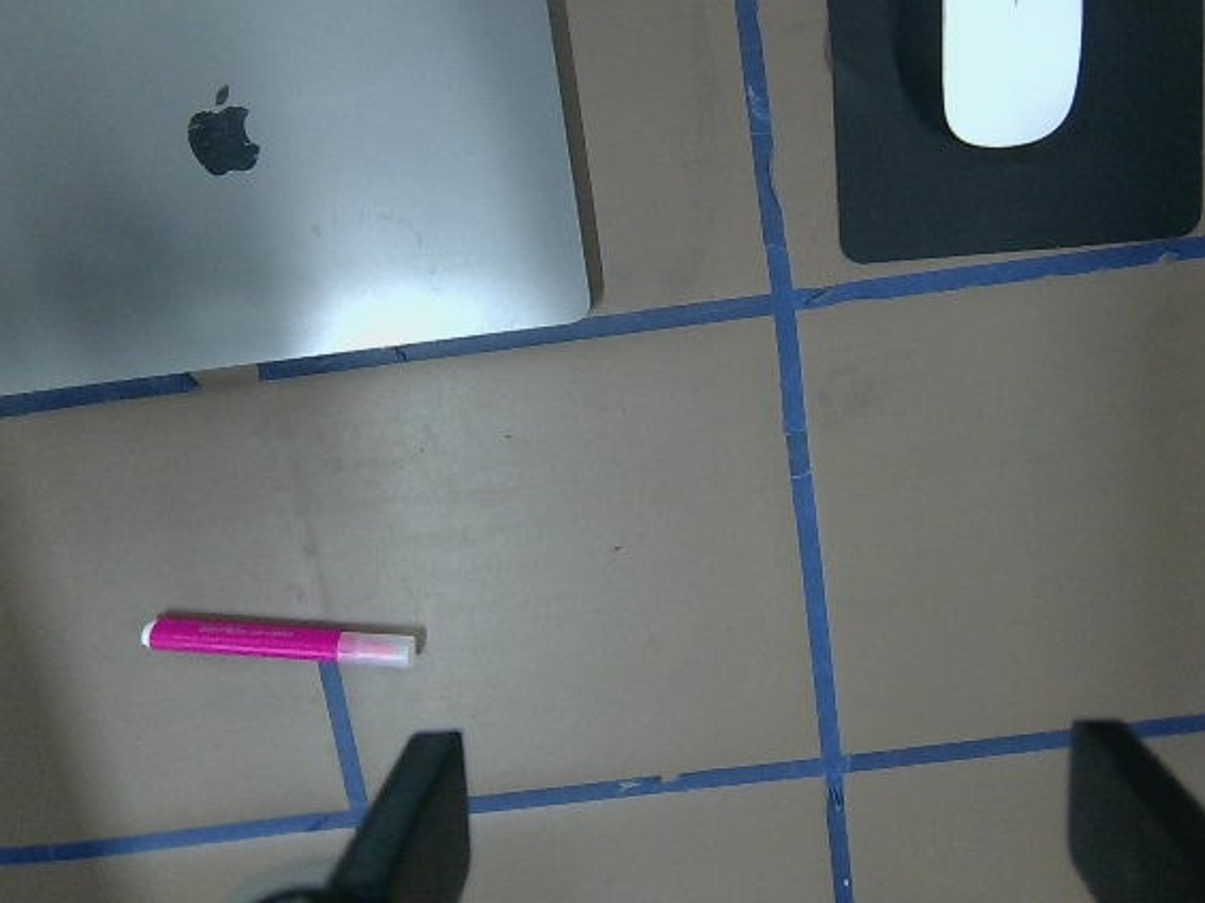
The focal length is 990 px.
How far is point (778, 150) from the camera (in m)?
0.449
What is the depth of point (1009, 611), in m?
0.492
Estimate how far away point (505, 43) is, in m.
0.435
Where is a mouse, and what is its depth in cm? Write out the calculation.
Position in the image: (1009, 7)
Edge pixels: (943, 12), (1082, 12)
Apparent size = 1082 - 943 = 139 px
Actual size ~ 5.9 cm
Distance = focal length * actual size / apparent size = 990 * 5.9 / 139 = 42.0 cm
